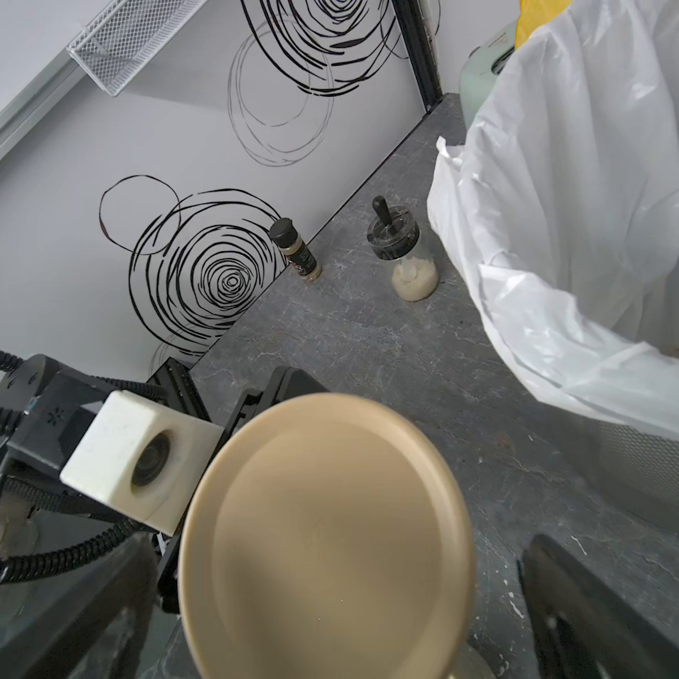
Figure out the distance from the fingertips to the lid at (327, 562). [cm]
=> 0.4 cm.
